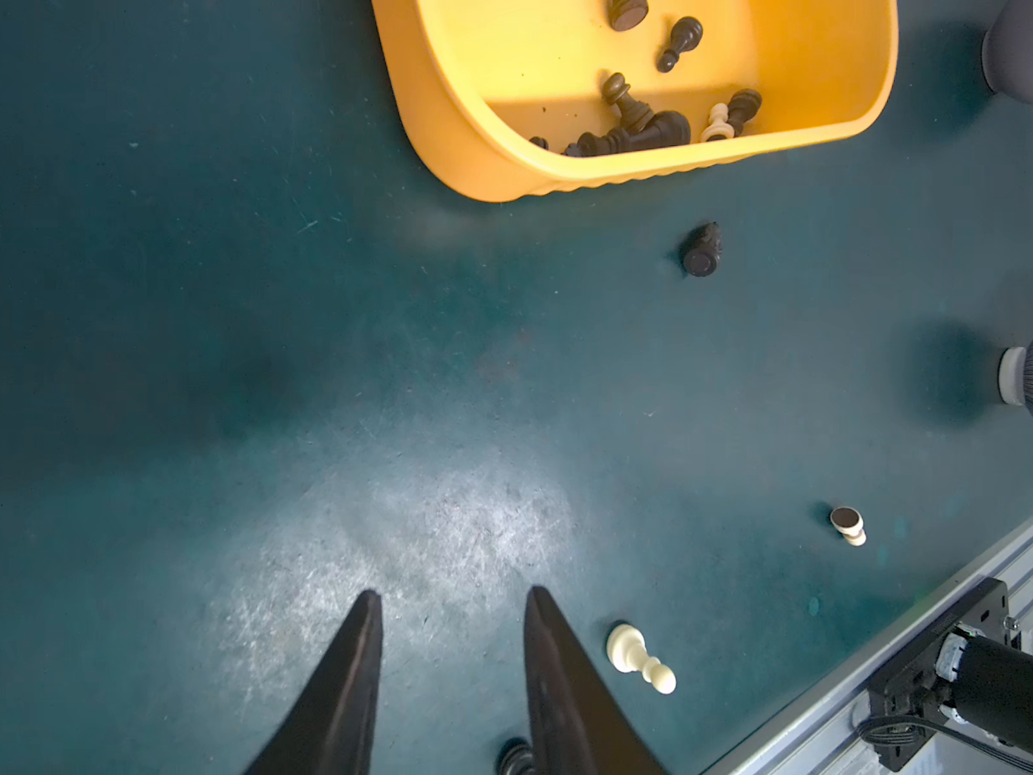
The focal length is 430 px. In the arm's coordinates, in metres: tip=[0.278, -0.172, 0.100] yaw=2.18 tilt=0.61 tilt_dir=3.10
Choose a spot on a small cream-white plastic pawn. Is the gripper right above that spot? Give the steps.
Small cream-white plastic pawn: pixel (627, 644)
Where the gripper would land: (367, 510)
Gap right in the picture: about 0.133 m
Gap up in the picture: about -0.078 m
Picture right, in the arm's axes = (cos(yaw), sin(yaw)) = (cos(2.18), sin(2.18)) = (-0.572, 0.820)
Picture up, in the arm's axes = (-sin(yaw), cos(yaw)) = (-0.820, -0.572)
Move = gap right * picture right + gap up * picture up = 0.133 * (-0.572, 0.820) + (-0.078) * (-0.820, -0.572) = (-0.012, 0.154) m
New position = tip + move = (0.278, -0.172) + (-0.012, 0.154) = (0.266, -0.018) m
Length of the move = sqrt((-0.012)^2 + 0.154^2) = 0.154 m
Lined up (within 0.02 m)? 0.154 >= 0.02, so no
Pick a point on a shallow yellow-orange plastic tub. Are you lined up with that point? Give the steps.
Shallow yellow-orange plastic tub: pixel (498, 68)
Where the gripper would land: (367, 510)
Gap right in the picture: about 0.057 m
Gap up in the picture: about 0.179 m
Picture right, in the arm's axes = (cos(yaw), sin(yaw)) = (cos(2.18), sin(2.18)) = (-0.572, 0.820)
Picture up, in the arm's axes = (-sin(yaw), cos(yaw)) = (-0.820, -0.572)
Move = gap right * picture right + gap up * picture up = 0.057 * (-0.572, 0.820) + 0.179 * (-0.820, -0.572) = (-0.179, -0.056) m
New position = tip + move = (0.278, -0.172) + (-0.179, -0.056) = (0.099, -0.228) m
Length of the move = sqrt((-0.179)^2 + (-0.056)^2) = 0.188 m
Lined up (within 0.02 m)? 0.188 >= 0.02, so no
